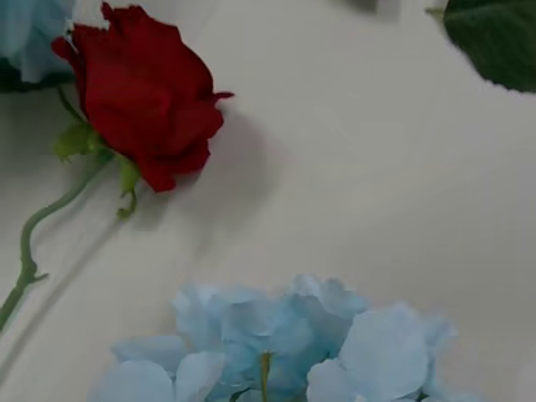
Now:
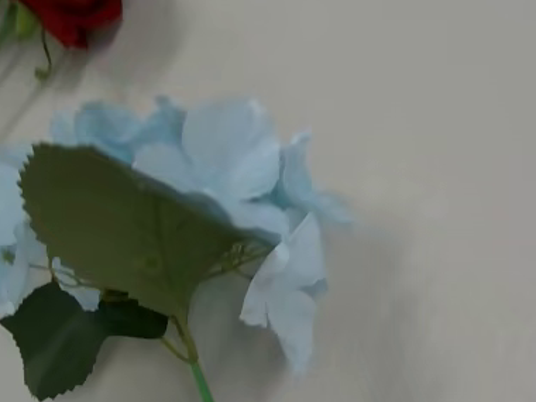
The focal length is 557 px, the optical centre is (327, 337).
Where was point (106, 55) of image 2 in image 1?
[190, 194]
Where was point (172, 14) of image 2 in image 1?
[260, 158]
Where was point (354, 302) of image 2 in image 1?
out of view
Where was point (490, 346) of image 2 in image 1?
out of view
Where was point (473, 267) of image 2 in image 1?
out of view
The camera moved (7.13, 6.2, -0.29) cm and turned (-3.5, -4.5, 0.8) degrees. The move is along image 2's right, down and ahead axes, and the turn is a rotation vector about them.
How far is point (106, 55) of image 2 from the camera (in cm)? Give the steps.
Same point in image 1: (190, 194)
Lens distortion: small
With the camera's turn undone = (190, 194) rotated by (3.5, 4.5, -0.8) degrees = (231, 161)
Parallax in x = 231 - 106 = 125 px
Pixels from centre = 231 - 327 = -96 px
Depth = (focal length * move right - pixels from centre * move ahead) / parallax = (557 * 7.13 - (-96) * (-0.29)) / 125 = (3971.41 - 27.84) / 125 = 3943.57 / 125 = 31.5 cm
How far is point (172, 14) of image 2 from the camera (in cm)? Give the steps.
Same point in image 1: (260, 158)
Lens distortion: small
With the camera's turn undone = (260, 158) rotated by (3.5, 4.5, -0.8) degrees = (300, 122)
Parallax in x = 300 - 172 = 128 px
Pixels from centre = 300 - 327 = -27 px
Depth = (focal length * move right - pixels from centre * move ahead) / parallax = (557 * 7.13 - (-27) * (-0.29)) / 128 = (3971.41 - 7.83) / 128 = 3963.58 / 128 = 31.0 cm
